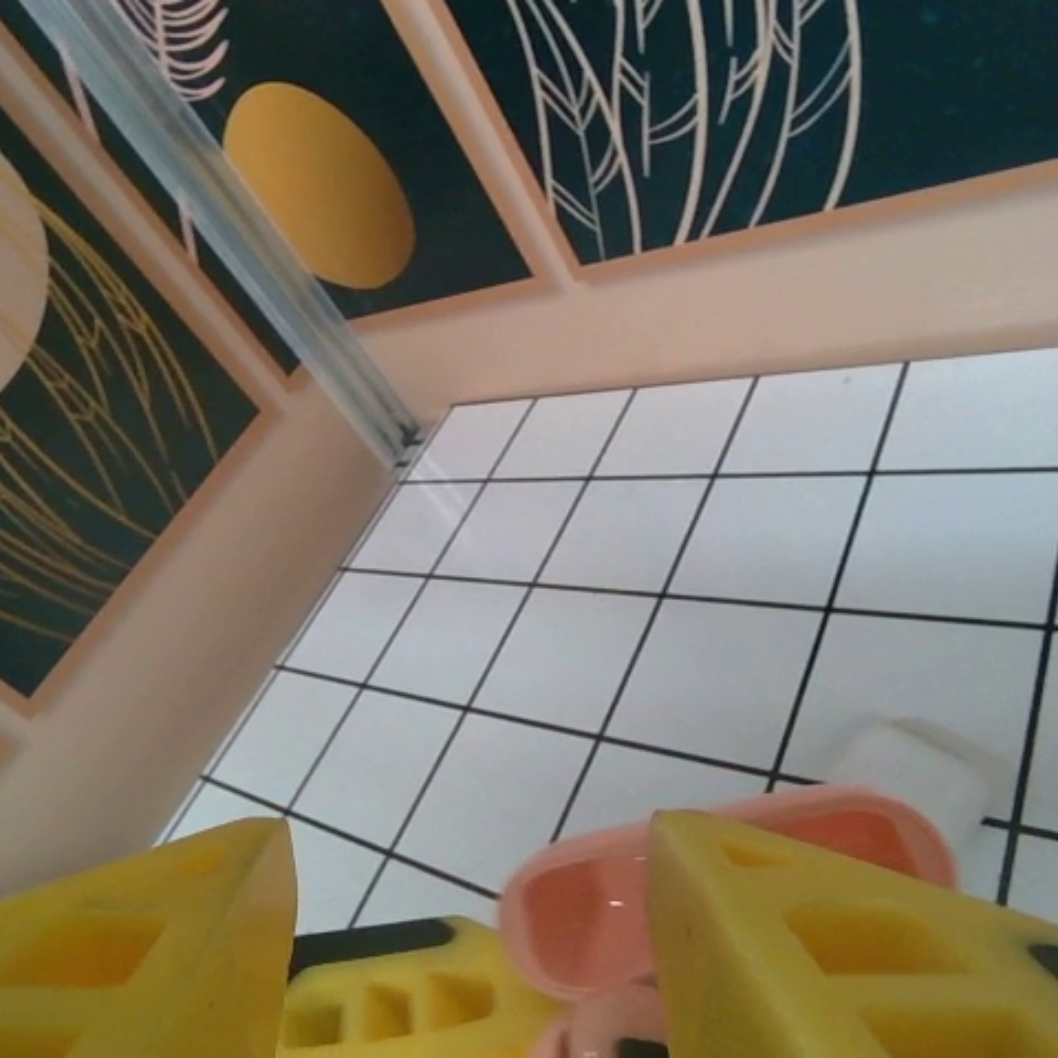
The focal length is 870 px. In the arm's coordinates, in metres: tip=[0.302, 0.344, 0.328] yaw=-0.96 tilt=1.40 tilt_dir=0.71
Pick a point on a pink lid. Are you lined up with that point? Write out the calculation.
Pink lid: pixel (629, 904)
Spot straight below the gripper: (621, 1000)
Gap right in the image ≈ 0.003 m
Gap up in the image ≈ 0.013 m
Image right, in the arm's axes = (cos(yaw), sin(yaw)) = (cos(-0.96), sin(-0.96)) = (0.574, -0.819)
Image up, in the arm's axes = (-sin(yaw), cos(yaw)) = (0.819, 0.574)
Move = gap right × image right + gap up × image up = 0.003 × (0.574, -0.819) + 0.013 × (0.819, 0.574) = (0.012, 0.005) m
Goal = tip + move = (0.302, 0.344) + (0.012, 0.005) = (0.314, 0.349) m
Distance to move = √(0.012² + 0.005²) = 0.013 m
Lined up (within 0.02 m)? 0.013 < 0.02, so yes
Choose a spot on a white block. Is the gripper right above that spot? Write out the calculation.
White block: pixel (915, 772)
Spot straight below the gripper: (621, 1000)
Gap right in the image ≈ 0.051 m
Gap up in the image ≈ 0.178 m
Image right, in the arm's axes = (cos(yaw), sin(yaw)) = (cos(-0.96), sin(-0.96)) = (0.574, -0.819)
Image up, in the arm's axes = (-sin(yaw), cos(yaw)) = (0.819, 0.574)
Move = gap right × image right + gap up × image up = 0.051 × (0.574, -0.819) + 0.178 × (0.819, 0.574) = (0.175, 0.060) m
Goal = tip + move = (0.302, 0.344) + (0.175, 0.060) = (0.477, 0.404) m
Distance to move = √(0.175² + 0.060²) = 0.185 m
Lined up (within 0.02 m)? 0.185 ≥ 0.02, so no
